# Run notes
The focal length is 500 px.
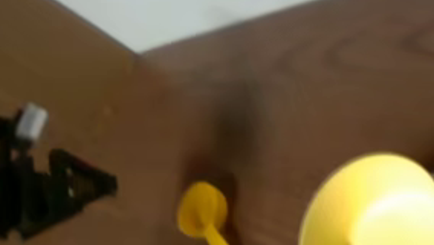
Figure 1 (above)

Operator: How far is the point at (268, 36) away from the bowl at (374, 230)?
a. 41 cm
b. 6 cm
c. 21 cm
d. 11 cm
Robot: a.
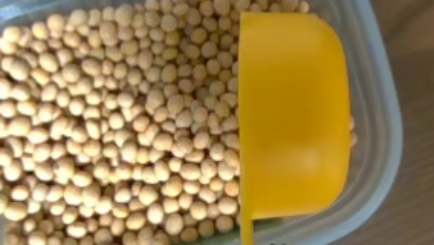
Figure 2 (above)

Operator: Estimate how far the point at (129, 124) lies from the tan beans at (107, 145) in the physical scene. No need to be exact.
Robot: 1 cm
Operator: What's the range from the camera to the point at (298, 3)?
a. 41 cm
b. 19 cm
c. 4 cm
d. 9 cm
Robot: b.
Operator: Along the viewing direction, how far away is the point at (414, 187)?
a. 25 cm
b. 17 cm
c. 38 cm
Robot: a.
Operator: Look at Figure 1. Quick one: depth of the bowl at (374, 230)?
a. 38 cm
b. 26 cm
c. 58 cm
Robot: a.
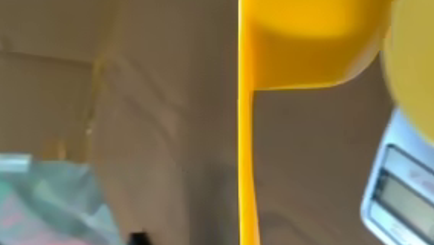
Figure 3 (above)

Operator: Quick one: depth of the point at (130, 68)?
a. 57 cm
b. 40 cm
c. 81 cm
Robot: c.
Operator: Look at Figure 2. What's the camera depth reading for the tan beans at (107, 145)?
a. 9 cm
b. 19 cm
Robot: b.
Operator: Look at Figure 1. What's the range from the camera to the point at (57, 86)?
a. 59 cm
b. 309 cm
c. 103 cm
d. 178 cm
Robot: c.
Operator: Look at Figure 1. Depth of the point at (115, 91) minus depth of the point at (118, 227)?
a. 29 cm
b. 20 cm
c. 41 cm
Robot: a.
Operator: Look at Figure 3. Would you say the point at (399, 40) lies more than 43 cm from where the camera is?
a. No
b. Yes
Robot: a.
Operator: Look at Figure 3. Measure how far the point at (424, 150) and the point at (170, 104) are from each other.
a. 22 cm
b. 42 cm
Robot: b.
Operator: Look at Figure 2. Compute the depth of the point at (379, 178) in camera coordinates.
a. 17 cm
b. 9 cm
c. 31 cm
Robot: a.
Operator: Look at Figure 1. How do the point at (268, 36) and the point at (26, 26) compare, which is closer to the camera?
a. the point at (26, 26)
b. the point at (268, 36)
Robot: b.
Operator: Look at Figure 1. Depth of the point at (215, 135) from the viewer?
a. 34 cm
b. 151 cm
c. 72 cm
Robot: c.
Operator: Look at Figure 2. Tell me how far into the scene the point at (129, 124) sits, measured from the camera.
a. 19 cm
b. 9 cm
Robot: a.
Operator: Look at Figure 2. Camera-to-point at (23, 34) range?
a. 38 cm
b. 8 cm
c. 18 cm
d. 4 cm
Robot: c.
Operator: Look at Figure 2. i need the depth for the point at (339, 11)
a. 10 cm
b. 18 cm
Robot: b.
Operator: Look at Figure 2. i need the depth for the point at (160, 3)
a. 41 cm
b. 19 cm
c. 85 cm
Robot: b.
